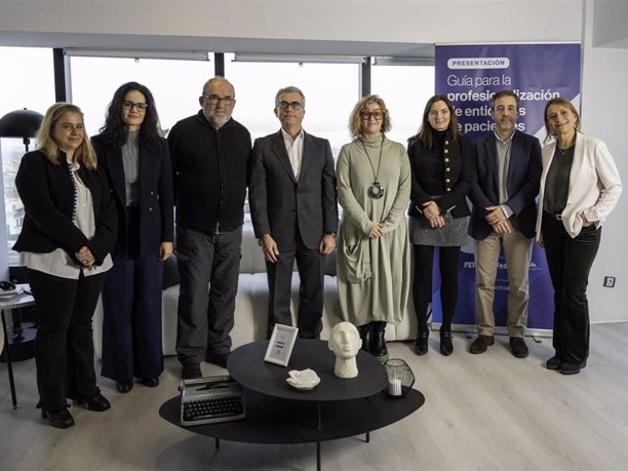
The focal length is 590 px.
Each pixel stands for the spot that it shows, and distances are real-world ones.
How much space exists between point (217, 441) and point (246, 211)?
284 cm

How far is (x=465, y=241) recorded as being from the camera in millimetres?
3839

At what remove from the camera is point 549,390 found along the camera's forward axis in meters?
3.37

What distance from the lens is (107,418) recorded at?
2.96 meters

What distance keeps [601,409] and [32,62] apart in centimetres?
473

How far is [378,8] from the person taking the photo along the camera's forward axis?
14.4 ft

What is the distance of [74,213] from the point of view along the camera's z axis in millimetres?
2716

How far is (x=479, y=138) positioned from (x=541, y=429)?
1.92 m

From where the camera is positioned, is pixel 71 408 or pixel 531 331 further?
pixel 531 331

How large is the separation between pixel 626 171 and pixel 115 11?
3.93m

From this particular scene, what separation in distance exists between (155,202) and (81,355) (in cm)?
86

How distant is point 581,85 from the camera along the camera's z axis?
4.45m

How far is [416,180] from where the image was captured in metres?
3.78

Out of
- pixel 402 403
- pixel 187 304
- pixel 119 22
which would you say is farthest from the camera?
pixel 119 22

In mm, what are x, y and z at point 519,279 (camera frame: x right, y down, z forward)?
(1351, 290, 3937)

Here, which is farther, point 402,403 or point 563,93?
point 563,93

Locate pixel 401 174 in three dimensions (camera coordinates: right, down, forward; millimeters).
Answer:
(535, -370, 3642)

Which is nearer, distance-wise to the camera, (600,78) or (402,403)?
(402,403)

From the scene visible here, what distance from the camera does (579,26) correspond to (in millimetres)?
4471

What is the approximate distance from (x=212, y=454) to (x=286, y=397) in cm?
56

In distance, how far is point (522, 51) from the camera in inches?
171

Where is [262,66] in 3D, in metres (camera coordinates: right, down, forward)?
(-0.45, -1.46, 5.12)

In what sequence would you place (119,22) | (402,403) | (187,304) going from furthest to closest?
(119,22), (187,304), (402,403)
